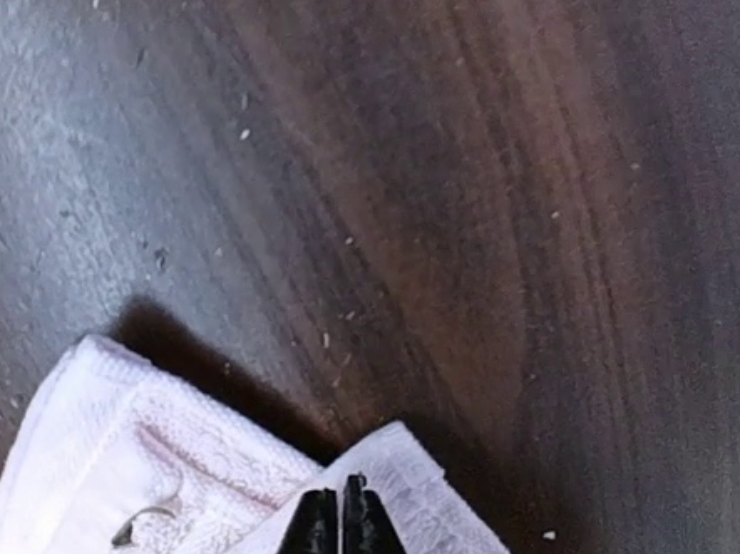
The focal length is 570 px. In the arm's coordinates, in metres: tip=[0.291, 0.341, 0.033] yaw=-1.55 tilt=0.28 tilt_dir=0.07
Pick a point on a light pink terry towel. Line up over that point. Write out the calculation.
Light pink terry towel: at (119, 444)
Where the gripper would land: (341, 463)
Offset right in the image ≈ -0.046 m
Offset up in the image ≈ 0.005 m
Image right, in the arm's axes = (cos(yaw), sin(yaw)) = (cos(-1.55), sin(-1.55)) = (0.021, -1.000)
Image up, in the arm's axes = (-sin(yaw), cos(yaw)) = (1.000, 0.021)
Move = offset right × image right + offset up × image up = -0.046 × (0.021, -1.000) + 0.005 × (1.000, 0.021) = (0.004, 0.046) m
New position = tip + move = (0.291, 0.341) + (0.004, 0.046) = (0.295, 0.387) m
Length of the move = √(0.004² + 0.046²) = 0.046 m
Lined up to begin with (within 0.02 m)? 0.046 ≥ 0.02, so no
